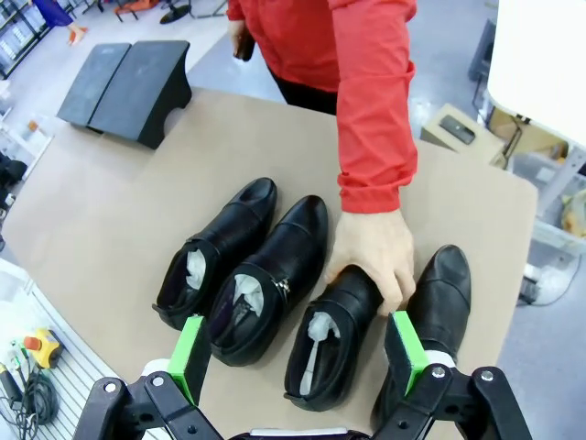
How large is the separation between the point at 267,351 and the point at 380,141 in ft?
1.050

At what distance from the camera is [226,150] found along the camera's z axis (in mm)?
622

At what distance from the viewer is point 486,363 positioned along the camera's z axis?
0.378 metres

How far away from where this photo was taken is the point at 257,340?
0.401 metres

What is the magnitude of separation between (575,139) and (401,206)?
435 mm

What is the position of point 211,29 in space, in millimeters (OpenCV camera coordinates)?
(-709, -1709, 2484)

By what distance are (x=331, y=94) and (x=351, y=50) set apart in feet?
1.568

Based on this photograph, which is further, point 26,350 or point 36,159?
point 36,159

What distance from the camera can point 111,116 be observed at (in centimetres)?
65.9

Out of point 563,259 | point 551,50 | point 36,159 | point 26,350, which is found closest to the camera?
point 551,50

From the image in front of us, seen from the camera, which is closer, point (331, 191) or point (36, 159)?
point (331, 191)

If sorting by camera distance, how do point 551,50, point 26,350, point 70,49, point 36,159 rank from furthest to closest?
point 70,49 > point 36,159 > point 26,350 > point 551,50

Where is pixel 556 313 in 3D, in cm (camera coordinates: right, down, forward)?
(119.3, 39.7, 113.4)

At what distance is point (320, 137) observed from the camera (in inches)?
23.14

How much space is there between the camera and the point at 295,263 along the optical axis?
1.436 feet

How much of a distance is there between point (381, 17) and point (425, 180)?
0.878 feet

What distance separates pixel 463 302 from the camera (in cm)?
39.1

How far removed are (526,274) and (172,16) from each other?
361.2cm

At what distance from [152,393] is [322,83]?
2.636 ft

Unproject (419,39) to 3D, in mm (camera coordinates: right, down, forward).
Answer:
(847, -1250, 1876)

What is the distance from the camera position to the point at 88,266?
584 mm

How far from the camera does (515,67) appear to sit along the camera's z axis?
579mm

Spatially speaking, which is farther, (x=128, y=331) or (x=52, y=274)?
(x=52, y=274)
